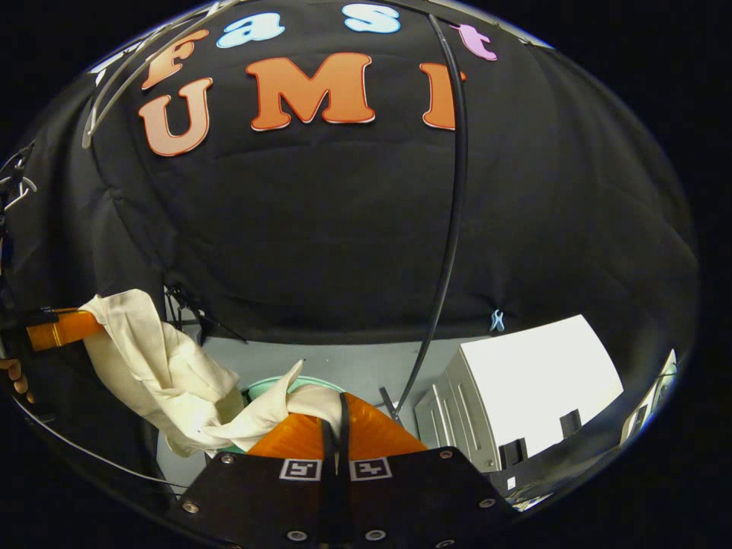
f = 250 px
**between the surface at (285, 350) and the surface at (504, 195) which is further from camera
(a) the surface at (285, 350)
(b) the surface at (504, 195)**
a

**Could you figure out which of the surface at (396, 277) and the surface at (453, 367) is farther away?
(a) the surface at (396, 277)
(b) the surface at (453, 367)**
a

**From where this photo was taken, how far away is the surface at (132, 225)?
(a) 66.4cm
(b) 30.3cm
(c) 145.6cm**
a

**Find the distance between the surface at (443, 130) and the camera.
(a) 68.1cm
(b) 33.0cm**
a

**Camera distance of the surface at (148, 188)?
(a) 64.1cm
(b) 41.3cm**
a

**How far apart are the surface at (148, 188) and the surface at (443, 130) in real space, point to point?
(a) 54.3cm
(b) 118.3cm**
b

